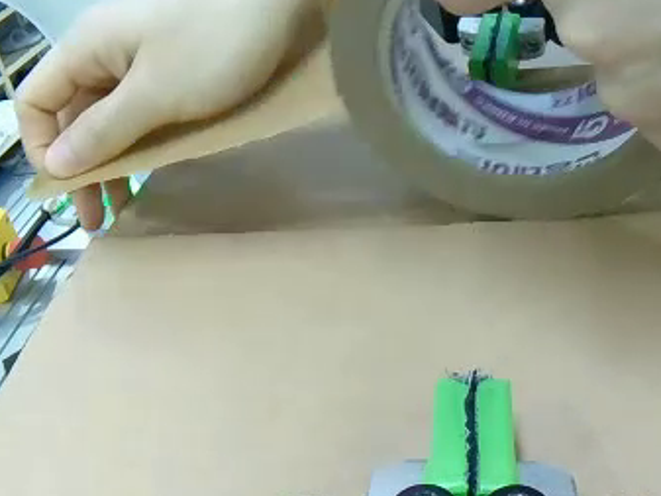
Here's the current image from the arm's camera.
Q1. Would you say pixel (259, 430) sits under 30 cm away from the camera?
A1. yep

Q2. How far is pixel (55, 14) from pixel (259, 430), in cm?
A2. around 56.7 cm

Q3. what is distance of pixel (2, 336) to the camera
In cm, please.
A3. around 69.2 cm

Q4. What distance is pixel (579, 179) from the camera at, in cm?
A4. around 21.8 cm

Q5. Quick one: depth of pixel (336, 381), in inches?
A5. around 7.2 in

